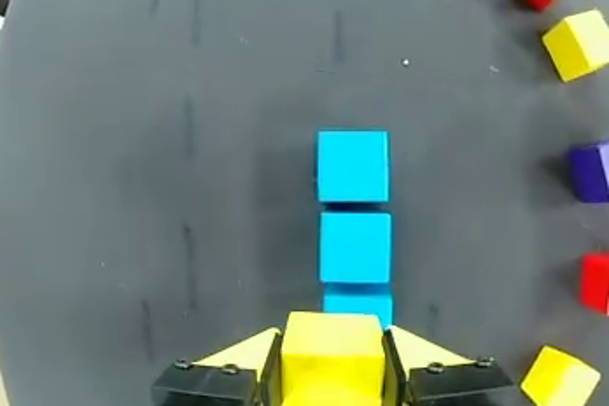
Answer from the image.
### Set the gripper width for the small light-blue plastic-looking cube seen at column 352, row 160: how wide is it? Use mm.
Approximately 30 millimeters.

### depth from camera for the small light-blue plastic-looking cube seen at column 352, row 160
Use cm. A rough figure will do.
16 centimeters, roughly.

